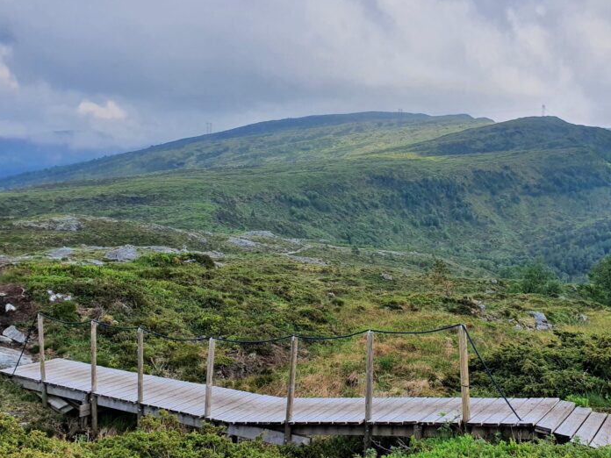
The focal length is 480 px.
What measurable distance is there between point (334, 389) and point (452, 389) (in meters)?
3.54

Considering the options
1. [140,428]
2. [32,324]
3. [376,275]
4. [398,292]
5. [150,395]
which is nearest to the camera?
[140,428]

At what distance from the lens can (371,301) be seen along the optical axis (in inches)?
1157

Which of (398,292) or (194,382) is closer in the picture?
(194,382)

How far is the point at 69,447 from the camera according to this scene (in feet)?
23.7

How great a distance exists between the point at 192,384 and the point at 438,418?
7.58 m

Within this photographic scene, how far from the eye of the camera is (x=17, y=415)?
13.1m

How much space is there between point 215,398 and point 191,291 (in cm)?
1302

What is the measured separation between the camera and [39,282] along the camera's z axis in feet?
71.6

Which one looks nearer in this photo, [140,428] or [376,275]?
[140,428]

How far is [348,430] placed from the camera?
935 centimetres

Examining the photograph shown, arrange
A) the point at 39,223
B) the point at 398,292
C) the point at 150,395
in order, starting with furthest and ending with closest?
the point at 39,223
the point at 398,292
the point at 150,395

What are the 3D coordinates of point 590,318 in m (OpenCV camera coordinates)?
(19.89, 6.25, 31.63)

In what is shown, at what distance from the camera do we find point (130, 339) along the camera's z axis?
18582 mm

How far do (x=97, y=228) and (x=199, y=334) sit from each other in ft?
209

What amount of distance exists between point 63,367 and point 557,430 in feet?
46.1

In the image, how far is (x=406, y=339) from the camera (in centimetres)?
1944

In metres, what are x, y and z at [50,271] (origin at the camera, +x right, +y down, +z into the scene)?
(-12.22, 2.13, 24.54)

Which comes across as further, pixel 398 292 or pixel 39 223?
pixel 39 223

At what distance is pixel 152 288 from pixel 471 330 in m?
15.6

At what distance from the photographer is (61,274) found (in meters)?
24.1

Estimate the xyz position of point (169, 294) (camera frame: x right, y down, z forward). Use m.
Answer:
(-6.38, 3.18, 23.60)

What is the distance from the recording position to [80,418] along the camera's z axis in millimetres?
13475
